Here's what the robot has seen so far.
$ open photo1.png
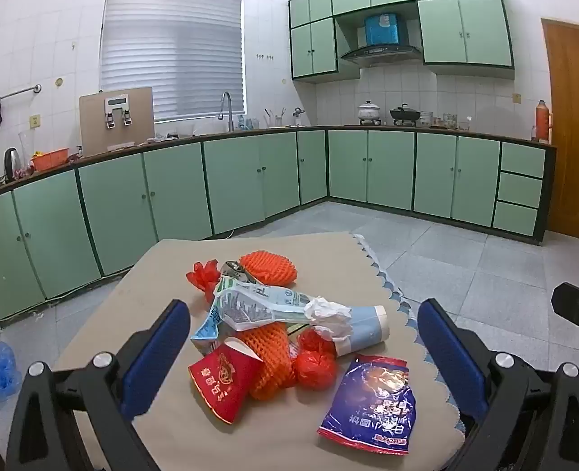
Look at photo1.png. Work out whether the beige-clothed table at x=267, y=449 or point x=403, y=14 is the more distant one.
point x=403, y=14

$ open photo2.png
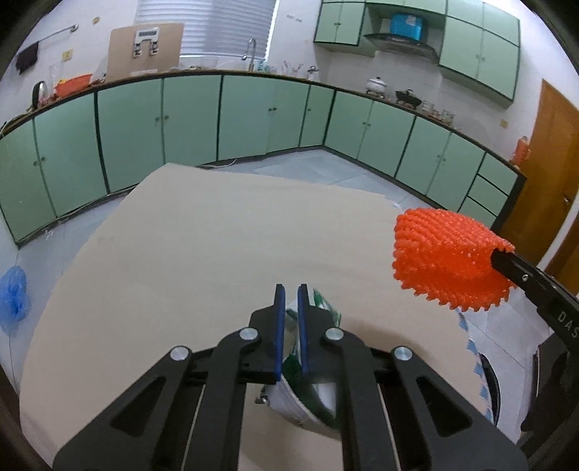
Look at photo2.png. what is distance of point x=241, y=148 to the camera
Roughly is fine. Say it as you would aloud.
one hundred sixty-seven centimetres

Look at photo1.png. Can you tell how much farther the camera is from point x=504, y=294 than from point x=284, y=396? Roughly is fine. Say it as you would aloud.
eighty-one centimetres

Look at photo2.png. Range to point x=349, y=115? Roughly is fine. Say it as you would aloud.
two hundred four centimetres

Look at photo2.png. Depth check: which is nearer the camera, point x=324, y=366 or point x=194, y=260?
point x=324, y=366

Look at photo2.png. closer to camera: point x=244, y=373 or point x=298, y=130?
point x=244, y=373

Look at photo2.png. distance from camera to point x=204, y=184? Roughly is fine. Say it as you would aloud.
forty centimetres

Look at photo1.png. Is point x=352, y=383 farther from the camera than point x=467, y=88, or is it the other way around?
point x=467, y=88

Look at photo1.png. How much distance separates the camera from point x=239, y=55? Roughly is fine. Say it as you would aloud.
two hundred twenty-six centimetres

